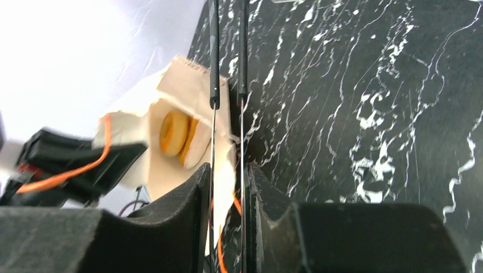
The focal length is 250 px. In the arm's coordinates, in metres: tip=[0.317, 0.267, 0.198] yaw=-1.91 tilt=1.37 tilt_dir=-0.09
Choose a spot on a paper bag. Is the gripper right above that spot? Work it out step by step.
Paper bag: at (173, 89)
Going straight down, the gripper lands at: (367, 193)
Error right in the image ≈ -0.130 m
Error up in the image ≈ 0.126 m
Image right, in the arm's axes = (cos(yaw), sin(yaw)) = (cos(-1.91), sin(-1.91)) = (-0.333, -0.943)
Image up, in the arm's axes = (-sin(yaw), cos(yaw)) = (0.943, -0.333)
Move = error right × image right + error up × image up = -0.130 × (-0.333, -0.943) + 0.126 × (0.943, -0.333) = (0.162, 0.081) m
New position = tip + move = (0.317, 0.267) + (0.162, 0.081) = (0.479, 0.348) m
Distance to move = √(0.162² + 0.081²) = 0.181 m
Lined up (within 0.02 m)? 0.181 ≥ 0.02, so no
